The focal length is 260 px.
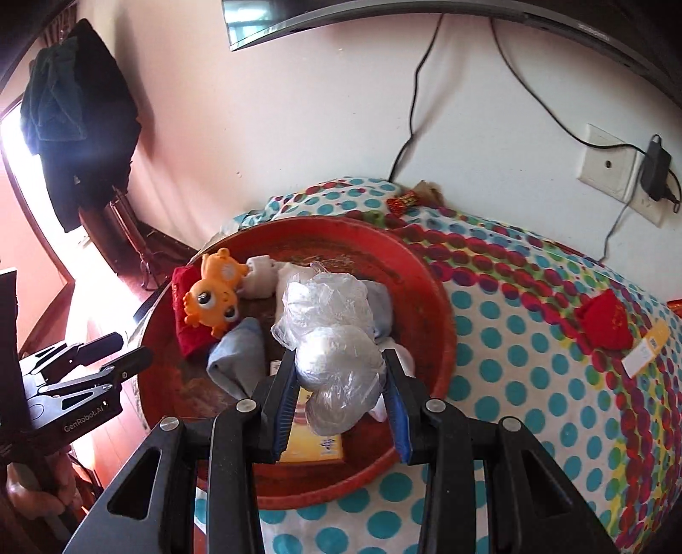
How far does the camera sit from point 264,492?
0.498 feet

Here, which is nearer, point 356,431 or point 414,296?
point 356,431

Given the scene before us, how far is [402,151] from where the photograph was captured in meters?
0.367

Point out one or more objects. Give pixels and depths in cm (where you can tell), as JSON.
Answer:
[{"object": "crumpled clear plastic bag", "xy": [330, 337]}, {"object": "red pouch", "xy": [605, 324]}, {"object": "red basin", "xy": [443, 324], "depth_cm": 20.4}, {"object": "polka-dot cloth", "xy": [533, 341], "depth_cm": 21.4}]

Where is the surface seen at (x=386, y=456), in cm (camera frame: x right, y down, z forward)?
(2.9, 10.5, 14.0)

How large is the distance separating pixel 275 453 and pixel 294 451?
109 mm

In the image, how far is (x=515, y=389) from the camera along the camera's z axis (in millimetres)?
187

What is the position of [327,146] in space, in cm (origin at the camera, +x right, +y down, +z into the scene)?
(-2.3, -26.6, 43.5)

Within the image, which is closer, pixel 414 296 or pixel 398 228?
pixel 414 296

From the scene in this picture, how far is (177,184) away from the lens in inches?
35.53

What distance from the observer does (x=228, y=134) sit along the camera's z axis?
543mm

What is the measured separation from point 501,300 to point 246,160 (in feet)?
2.064

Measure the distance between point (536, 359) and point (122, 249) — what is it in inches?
102.53

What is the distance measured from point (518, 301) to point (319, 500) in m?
0.276

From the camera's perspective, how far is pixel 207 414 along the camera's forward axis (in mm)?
205

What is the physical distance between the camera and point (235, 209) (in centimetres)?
76.3

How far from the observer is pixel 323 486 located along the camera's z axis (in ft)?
0.509
